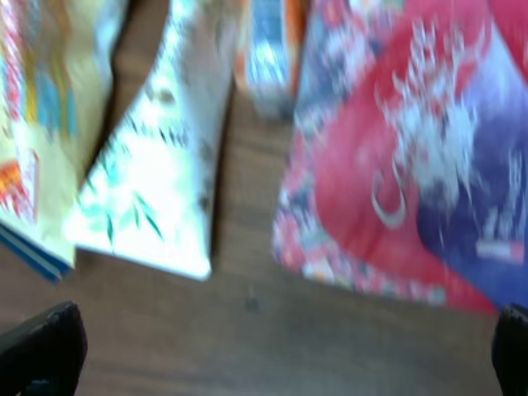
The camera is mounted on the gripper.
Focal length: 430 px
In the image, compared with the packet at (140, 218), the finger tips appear lower.
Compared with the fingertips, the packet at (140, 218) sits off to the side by 73 mm to the left.
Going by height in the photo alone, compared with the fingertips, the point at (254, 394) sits lower.
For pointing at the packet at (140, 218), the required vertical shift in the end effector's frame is down.
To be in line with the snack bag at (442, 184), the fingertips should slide 57 mm to the right.
